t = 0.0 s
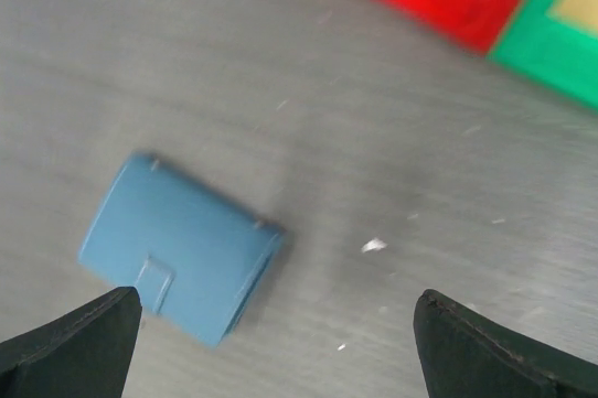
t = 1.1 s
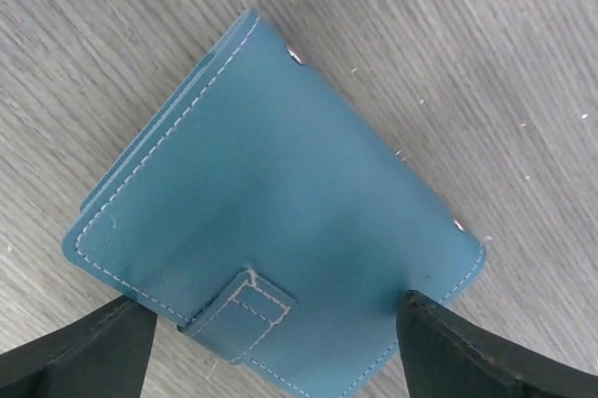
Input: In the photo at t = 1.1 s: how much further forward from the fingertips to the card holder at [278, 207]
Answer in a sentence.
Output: Ignoring sideways offset, the card holder at [278, 207] is ahead of the fingertips along the tool axis by 0.006 metres.
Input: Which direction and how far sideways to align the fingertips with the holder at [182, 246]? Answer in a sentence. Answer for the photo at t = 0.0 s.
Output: The lateral offset of the holder at [182, 246] from the gripper fingertips is 0.054 metres to the left.
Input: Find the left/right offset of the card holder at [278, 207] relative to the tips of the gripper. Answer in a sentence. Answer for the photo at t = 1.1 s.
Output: The TCP must translate sideways to align with the card holder at [278, 207], by 0.002 metres to the right.
